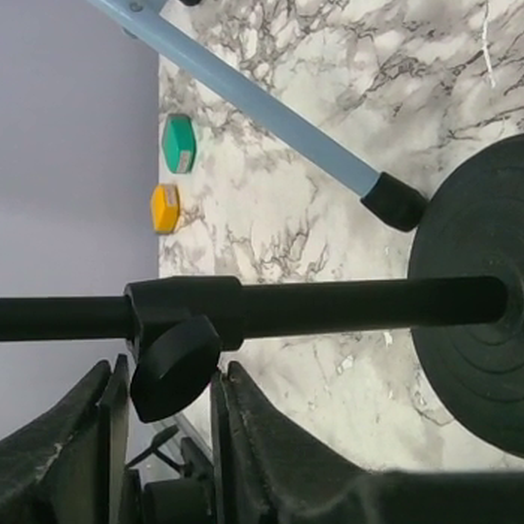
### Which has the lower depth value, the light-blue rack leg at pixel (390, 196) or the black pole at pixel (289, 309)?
That would be the black pole.

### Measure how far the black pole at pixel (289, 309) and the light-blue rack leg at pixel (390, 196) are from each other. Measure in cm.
Roughly 11 cm in a straight line.

